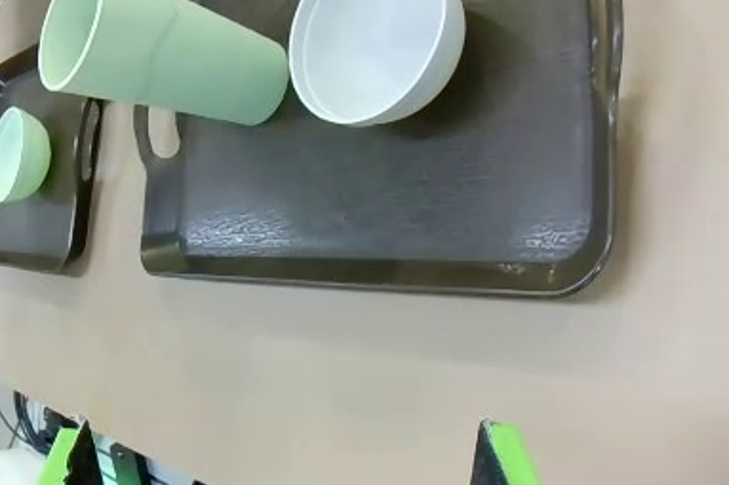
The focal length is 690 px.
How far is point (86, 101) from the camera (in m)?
0.73
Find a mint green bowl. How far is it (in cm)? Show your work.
Pixel: (21, 149)
Endpoints: (8, 201), (30, 114)
Size in the image = sqrt((30 - 8)^2 + (201 - 114)^2) = 90 px
Physical size ≈ 10.1 cm
Distance from the camera = focal length * physical size / size in the image = 690 * 10.1 / 90 = 77.4 cm
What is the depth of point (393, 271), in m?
0.39
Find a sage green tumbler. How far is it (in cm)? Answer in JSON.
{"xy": [122, 38], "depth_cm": 38.5}
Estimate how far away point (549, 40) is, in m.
0.34
